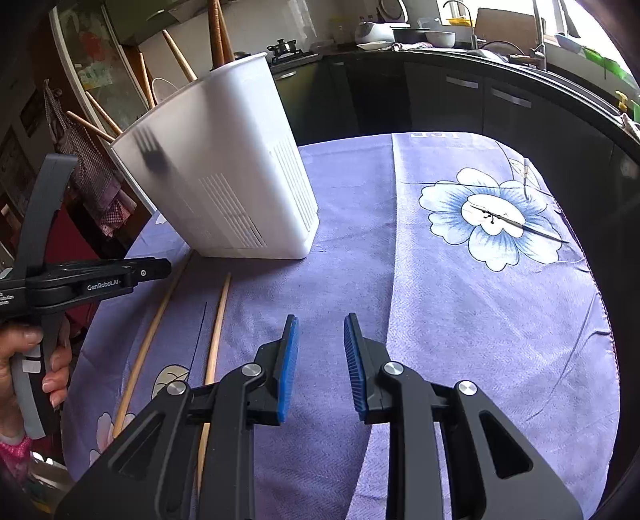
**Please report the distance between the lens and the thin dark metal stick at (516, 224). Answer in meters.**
0.170

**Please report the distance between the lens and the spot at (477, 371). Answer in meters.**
0.117

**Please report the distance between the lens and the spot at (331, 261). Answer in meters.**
0.203

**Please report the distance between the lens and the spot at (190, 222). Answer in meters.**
0.201

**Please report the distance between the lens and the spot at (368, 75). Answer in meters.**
0.974

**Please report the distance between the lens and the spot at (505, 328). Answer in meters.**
0.126

